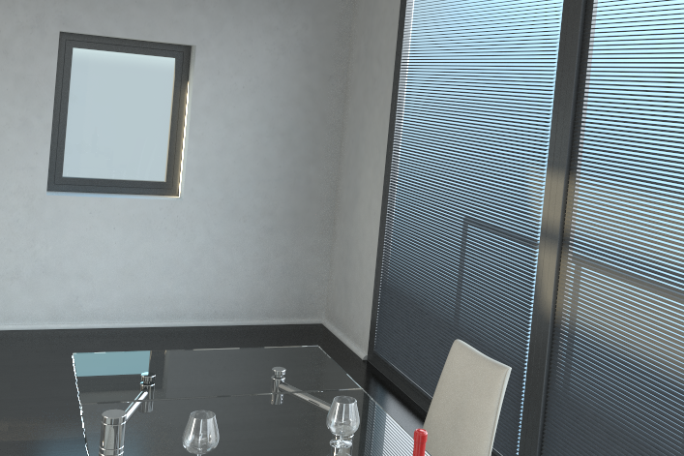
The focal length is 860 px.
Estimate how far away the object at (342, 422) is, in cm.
253.3
